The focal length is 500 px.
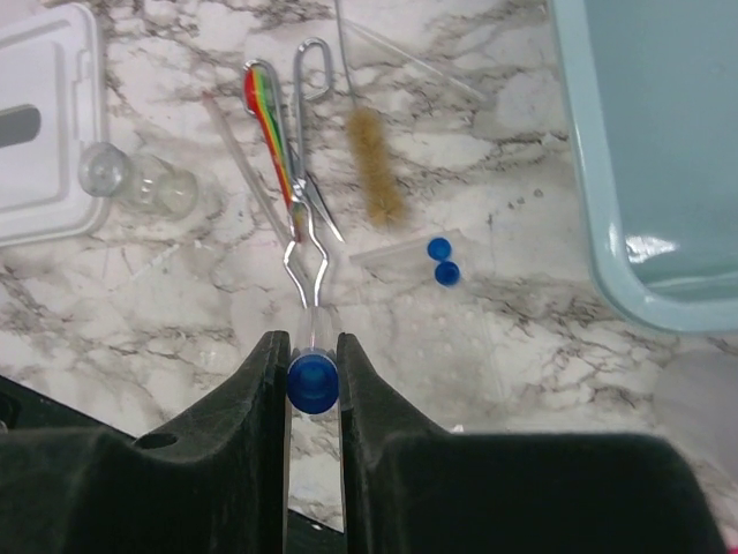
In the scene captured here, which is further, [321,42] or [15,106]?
[15,106]

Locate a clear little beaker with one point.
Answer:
(129, 179)

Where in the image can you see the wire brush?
(375, 173)

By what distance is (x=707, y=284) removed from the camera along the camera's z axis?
315 mm

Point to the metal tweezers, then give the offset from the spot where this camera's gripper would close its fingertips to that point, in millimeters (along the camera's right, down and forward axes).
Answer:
(308, 237), offset (-31, -50, 236)

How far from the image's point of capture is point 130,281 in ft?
1.391

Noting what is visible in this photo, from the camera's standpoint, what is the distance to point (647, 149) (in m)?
0.328

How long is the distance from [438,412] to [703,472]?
161 mm

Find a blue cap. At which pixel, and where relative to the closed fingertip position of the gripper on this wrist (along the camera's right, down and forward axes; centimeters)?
(313, 383), offset (0.3, 0.6, -3.0)

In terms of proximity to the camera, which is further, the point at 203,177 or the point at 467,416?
the point at 203,177

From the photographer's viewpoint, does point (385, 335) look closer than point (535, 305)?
No

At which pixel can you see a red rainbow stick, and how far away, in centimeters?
(275, 127), 39.0 centimeters

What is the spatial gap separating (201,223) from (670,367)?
1.157 ft

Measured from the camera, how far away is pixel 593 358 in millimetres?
333

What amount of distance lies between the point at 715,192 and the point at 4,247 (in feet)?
1.929

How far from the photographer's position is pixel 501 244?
0.350m

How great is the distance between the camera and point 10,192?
1.471ft

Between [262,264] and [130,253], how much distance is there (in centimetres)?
12.9

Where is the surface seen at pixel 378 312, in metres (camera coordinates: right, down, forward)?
(0.006, 0.026, 0.368)

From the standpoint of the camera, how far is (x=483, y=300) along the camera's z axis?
35.1 cm

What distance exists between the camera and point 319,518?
1.223 ft

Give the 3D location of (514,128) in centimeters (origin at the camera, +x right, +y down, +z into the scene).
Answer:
(9.9, -10.2, 35.1)
